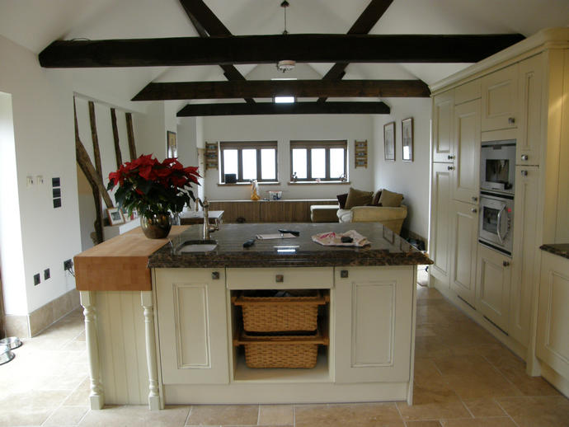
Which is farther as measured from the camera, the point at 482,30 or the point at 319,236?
the point at 482,30

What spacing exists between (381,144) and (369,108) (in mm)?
1019

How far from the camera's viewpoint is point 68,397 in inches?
99.7

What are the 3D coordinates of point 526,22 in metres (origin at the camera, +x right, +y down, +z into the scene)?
(1.92, -1.52, 3.40)

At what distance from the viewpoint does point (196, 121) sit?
8570 mm

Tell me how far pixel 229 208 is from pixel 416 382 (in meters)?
6.67

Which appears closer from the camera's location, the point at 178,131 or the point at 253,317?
the point at 253,317

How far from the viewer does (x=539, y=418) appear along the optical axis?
2264 millimetres

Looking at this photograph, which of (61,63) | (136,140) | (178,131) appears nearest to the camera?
(61,63)

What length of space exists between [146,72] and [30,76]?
8.04 ft

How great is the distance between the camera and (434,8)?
13.2 feet

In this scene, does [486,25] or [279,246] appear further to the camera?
[486,25]

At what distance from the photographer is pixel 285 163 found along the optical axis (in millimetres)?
9320

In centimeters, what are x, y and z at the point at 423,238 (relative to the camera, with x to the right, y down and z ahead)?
(205, 37, 631)

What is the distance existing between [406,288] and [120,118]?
5.16 m

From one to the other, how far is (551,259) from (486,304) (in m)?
0.90

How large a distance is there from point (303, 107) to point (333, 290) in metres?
5.94

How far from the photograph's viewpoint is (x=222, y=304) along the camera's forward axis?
2.28 metres

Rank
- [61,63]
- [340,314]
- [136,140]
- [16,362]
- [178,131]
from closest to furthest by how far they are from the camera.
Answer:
[340,314], [16,362], [61,63], [136,140], [178,131]

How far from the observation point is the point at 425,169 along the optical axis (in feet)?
20.4

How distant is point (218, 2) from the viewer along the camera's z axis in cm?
478

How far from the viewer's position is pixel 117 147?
19.0 ft

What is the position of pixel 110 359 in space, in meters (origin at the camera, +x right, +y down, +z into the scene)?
(-0.98, 0.82, 2.39)
